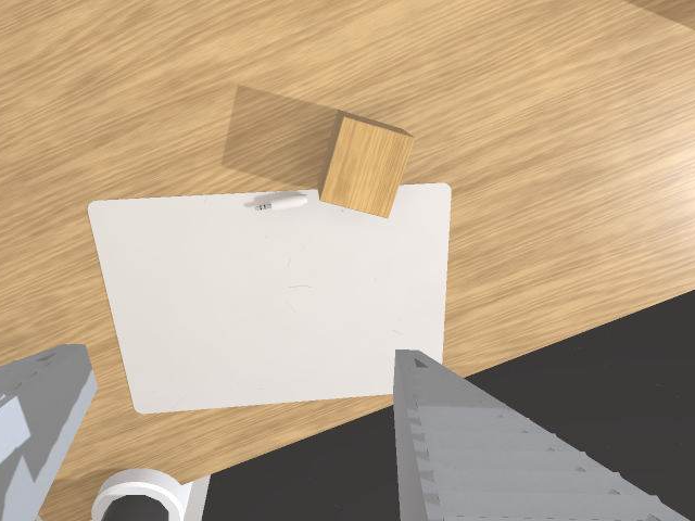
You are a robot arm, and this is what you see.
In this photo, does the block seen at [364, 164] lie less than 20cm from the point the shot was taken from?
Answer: No
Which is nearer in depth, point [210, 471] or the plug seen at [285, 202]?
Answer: The plug seen at [285, 202]
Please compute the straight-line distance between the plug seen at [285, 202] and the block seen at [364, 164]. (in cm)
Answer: 8.1cm
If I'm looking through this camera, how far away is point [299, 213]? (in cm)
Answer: 41.6cm
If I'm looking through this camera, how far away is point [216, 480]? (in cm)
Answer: 90.0cm
